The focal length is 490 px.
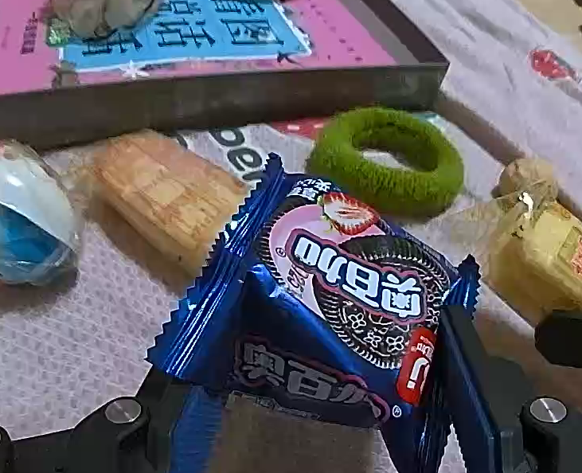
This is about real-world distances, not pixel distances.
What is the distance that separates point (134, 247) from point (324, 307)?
0.389ft

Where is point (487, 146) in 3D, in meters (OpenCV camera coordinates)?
(0.123, -0.055, 0.288)

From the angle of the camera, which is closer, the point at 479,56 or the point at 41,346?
the point at 41,346

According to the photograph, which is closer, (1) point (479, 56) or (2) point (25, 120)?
(2) point (25, 120)

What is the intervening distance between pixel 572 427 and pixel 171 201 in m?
0.156

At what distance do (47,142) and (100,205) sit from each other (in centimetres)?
5.8

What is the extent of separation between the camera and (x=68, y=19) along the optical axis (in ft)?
0.928

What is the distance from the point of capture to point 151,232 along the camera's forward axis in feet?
0.605

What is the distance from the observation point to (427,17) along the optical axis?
1.320 feet

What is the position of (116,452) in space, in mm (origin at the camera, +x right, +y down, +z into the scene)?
(-28, 35, 70)

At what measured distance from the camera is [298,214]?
0.115m

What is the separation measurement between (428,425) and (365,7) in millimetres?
357

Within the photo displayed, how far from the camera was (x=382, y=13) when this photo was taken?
355 mm

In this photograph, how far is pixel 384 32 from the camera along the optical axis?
35.1 cm

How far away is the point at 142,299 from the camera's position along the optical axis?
7.10 inches

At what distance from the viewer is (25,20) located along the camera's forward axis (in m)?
0.291

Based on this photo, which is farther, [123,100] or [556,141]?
[556,141]

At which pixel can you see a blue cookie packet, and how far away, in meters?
[341,305], 0.104 meters
